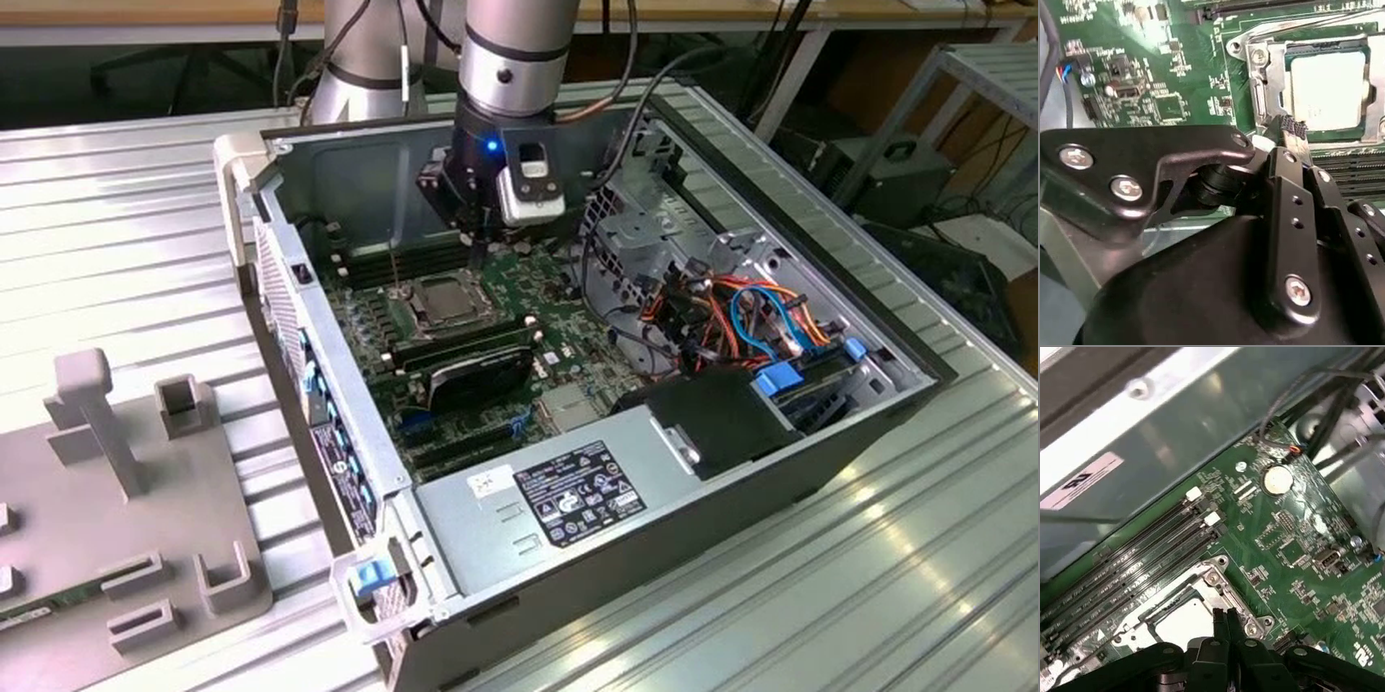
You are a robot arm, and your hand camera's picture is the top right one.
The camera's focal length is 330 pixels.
Input: Compared to 0.03 m, is the cpu near (1328, 86) wider? (yes/no)
Output: Yes
Input: How far away from the viewer does the cpu near (1328, 86) sit? Reply in plain English.
Output: The scene depth at the cpu near (1328, 86) is 0.178 m.
